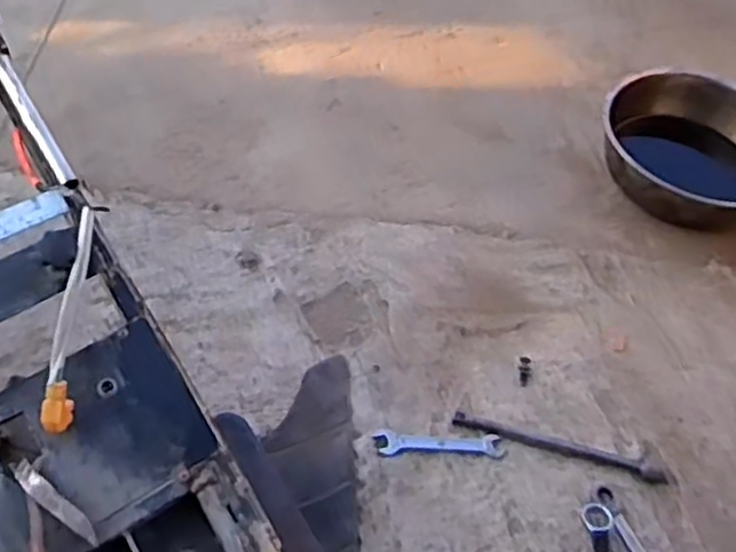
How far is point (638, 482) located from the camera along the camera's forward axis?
0.931m

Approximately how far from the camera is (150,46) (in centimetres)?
126.2

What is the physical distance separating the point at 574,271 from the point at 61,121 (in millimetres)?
816

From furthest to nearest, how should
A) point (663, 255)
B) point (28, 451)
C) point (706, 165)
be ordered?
1. point (706, 165)
2. point (663, 255)
3. point (28, 451)

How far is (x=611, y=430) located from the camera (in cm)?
98.1

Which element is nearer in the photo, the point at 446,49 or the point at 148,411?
the point at 148,411

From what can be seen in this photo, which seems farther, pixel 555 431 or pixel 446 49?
pixel 446 49

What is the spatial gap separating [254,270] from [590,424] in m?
0.453

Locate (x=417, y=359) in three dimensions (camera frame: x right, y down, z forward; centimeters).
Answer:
(5.8, 10.3, 98.9)

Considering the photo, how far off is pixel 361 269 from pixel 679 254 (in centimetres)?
45.5

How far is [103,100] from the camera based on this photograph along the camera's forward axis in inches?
47.82

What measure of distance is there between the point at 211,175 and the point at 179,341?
28.3cm

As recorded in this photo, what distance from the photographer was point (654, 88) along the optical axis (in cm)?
126.0

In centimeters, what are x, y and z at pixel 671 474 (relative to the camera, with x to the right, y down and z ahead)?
(33.9, 22.4, 95.2)

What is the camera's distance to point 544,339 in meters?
1.044

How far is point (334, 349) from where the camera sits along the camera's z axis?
3.190ft

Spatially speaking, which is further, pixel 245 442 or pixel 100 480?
pixel 245 442

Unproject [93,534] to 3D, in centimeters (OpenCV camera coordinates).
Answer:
(-25.0, 23.5, 68.6)

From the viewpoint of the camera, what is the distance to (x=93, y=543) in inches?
26.80

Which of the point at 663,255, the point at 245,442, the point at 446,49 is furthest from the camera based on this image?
the point at 446,49

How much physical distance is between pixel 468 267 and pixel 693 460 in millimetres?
345

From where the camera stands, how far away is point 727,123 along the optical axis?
1.284 meters

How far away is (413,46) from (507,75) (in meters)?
0.173
